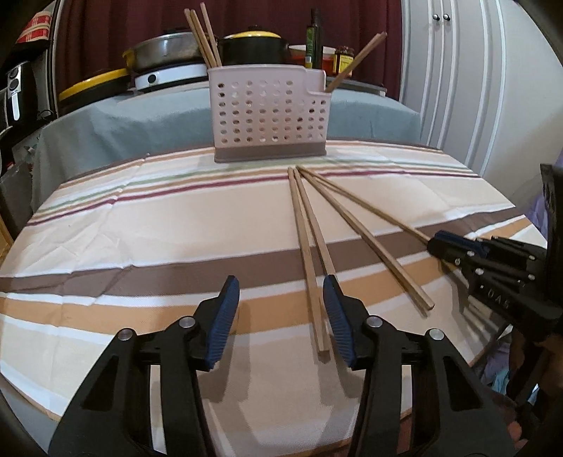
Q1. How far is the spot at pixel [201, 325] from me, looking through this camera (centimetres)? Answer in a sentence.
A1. The depth of the spot at pixel [201, 325] is 7.6 centimeters.

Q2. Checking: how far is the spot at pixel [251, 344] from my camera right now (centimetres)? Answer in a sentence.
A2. The spot at pixel [251, 344] appears at a camera distance of 11.3 centimeters.

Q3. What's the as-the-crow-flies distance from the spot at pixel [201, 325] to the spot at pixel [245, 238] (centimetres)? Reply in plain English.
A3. Straight-line distance, the spot at pixel [201, 325] to the spot at pixel [245, 238]: 11.1 centimeters.

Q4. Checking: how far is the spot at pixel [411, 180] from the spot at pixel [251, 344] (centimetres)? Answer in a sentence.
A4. The direct distance between the spot at pixel [411, 180] and the spot at pixel [251, 344] works out to 32.1 centimeters.

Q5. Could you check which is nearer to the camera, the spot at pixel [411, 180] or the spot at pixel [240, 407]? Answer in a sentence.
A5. Between the spot at pixel [411, 180] and the spot at pixel [240, 407], the lens is nearest to the spot at pixel [240, 407].

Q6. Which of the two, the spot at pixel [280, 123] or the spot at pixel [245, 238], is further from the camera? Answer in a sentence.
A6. Given the spot at pixel [280, 123] and the spot at pixel [245, 238], the farther one from the lens is the spot at pixel [280, 123].

